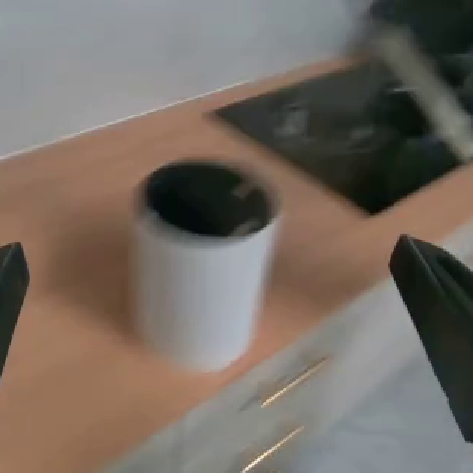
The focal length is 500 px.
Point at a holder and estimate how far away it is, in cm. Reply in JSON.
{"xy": [204, 302], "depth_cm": 48.9}
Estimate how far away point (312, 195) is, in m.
0.839
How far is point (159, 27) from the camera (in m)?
0.944
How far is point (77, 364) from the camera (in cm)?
57.7
